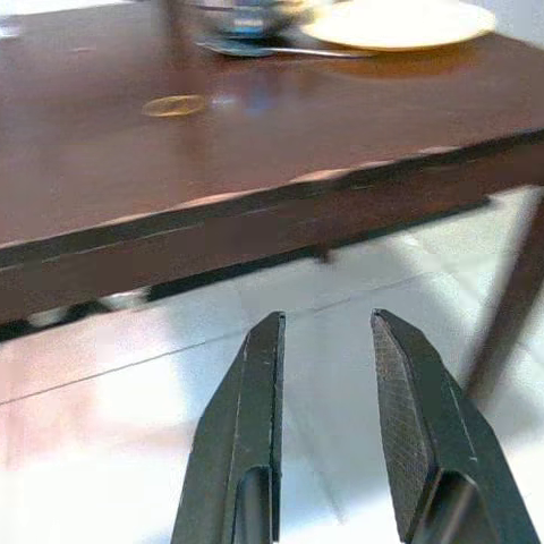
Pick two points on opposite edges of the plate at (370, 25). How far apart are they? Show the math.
Real size ≈ 20.1 cm
Edges: (303, 25), (494, 25)
Size in the image = 494 - 303 = 191 px
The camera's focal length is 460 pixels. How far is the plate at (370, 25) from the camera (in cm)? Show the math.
Depth = focal length × real size / size in the image = 460 × 20.1 / 191 = 48.4 cm
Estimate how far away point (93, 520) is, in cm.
74.5
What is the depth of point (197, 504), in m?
0.06
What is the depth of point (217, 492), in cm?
6.3
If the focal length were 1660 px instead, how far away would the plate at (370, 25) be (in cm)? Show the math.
Depth = focal length × real size / size in the image = 1660 × 20.1 / 191 = 174.7 cm
